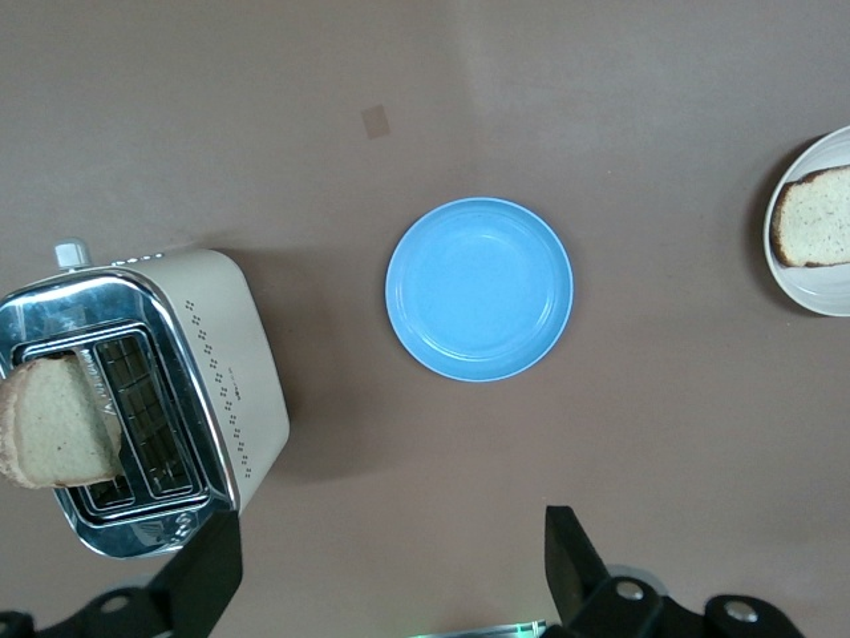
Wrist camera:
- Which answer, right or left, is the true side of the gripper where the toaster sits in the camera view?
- Left
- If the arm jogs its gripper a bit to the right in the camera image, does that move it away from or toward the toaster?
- Away from
